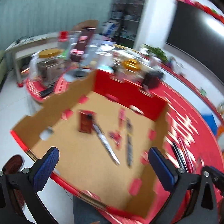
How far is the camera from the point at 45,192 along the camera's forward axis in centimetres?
39.8

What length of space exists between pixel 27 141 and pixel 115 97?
28.1cm

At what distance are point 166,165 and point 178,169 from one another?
0.01m

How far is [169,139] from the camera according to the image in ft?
0.97

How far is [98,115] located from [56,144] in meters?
0.14

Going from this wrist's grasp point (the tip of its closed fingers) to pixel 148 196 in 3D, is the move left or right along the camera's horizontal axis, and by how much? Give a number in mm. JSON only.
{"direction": "right", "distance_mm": 71}

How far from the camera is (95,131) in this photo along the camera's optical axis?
0.26 metres

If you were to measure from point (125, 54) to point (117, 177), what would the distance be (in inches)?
21.27

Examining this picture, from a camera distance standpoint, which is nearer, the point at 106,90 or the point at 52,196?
the point at 106,90

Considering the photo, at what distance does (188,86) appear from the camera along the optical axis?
1.31 meters

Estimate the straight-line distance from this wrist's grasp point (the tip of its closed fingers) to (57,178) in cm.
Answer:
7.1

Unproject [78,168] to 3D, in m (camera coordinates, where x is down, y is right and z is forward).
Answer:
(0.114, -0.065, 0.185)

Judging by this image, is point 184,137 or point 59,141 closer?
point 59,141

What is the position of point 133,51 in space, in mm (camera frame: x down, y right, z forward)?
(-327, 123, 502)

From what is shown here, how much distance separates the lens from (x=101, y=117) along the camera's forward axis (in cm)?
29.5

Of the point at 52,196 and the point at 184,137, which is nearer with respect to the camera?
the point at 184,137

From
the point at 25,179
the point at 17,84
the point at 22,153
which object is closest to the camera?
the point at 25,179

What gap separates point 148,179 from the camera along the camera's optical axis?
161 millimetres

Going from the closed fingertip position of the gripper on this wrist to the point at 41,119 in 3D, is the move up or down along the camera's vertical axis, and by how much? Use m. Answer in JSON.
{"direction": "up", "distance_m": 0.027}

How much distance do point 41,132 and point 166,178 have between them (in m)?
0.24

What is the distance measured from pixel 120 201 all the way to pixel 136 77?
1.428 feet

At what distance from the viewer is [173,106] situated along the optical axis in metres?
0.44

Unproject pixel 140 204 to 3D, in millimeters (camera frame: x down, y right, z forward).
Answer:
(147, 51, 118)

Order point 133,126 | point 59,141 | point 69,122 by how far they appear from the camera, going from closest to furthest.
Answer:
point 59,141 < point 69,122 < point 133,126

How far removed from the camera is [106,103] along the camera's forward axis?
33.9cm

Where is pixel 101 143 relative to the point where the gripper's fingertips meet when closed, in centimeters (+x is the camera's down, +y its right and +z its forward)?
(3.1, -1.4, 10.9)

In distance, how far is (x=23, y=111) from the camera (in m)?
0.72
